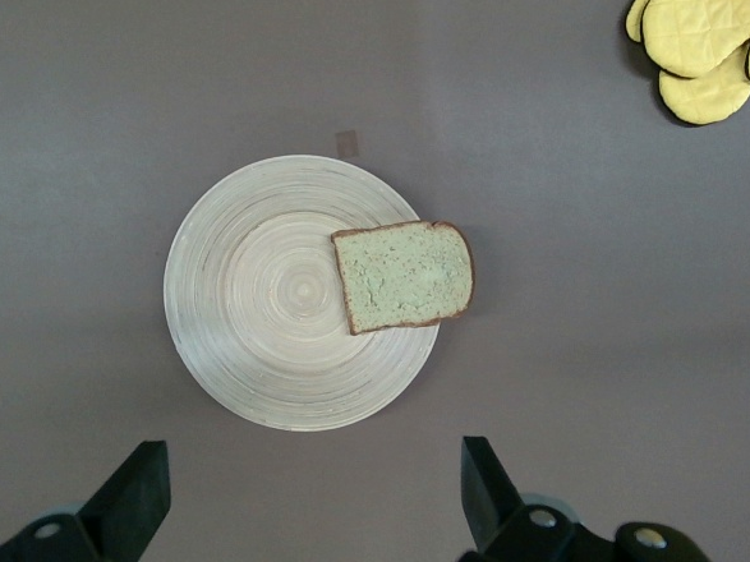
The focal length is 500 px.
what's the forward distance to the plate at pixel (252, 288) from the fingertips along the tool axis
A rough figure will do. Reply in plain English.
Answer: It's 40cm.
What's the horizontal offset of the bread at pixel (405, 273) from the tool tip in this view? A rough figure will do. Reply in plain English.
Answer: Something like 7cm right.
how much do we translate the arm in the plane perpendicular to the gripper's axis to target the brown crust
A rough figure will do. Reply in plain English.
Answer: Shift 10cm right and 7cm up.
From the jaws, how far left or right is the plate? A rough figure will do. Reply in plain English.
Answer: About 10cm left, I think.
how far forward must the claw go to be level with the bread at pixel (405, 273)
A rough figure will do. Reply in plain English.
Answer: I'd say 36cm.
